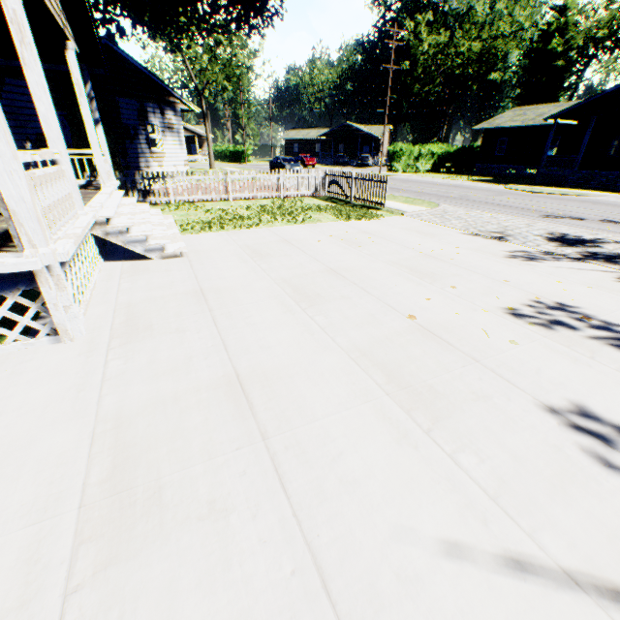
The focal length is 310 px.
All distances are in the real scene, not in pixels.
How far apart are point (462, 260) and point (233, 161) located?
62.5m

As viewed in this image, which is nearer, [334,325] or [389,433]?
[389,433]

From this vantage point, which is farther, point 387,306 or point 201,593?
point 387,306

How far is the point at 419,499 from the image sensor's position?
2.10 meters

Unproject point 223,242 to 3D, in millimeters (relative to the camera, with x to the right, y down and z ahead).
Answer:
(-2216, -1721, 7922)

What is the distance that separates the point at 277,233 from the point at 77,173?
10.0 meters

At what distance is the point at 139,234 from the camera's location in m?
6.20

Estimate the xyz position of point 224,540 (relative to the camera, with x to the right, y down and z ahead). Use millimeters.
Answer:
(-517, 1388, 1870)

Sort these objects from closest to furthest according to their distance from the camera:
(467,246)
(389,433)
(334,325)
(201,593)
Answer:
(201,593) → (389,433) → (334,325) → (467,246)

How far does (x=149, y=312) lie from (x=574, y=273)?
25.5 feet

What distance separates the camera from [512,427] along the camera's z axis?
266 centimetres

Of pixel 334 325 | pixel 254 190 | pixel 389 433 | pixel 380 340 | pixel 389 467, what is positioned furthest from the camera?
pixel 254 190

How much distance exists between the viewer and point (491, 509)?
2049 mm

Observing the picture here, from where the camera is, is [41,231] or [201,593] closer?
[201,593]

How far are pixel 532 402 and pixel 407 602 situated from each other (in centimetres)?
216

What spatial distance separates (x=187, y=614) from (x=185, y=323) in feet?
10.4

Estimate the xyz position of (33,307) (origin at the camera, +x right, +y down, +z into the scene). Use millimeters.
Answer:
(-3137, -27, 3516)

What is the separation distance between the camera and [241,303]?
15.6 feet

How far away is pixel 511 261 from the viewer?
268 inches

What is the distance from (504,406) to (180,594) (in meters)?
2.85

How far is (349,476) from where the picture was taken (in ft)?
7.38

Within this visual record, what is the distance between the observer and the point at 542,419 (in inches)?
108

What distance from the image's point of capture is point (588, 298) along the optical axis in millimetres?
5055
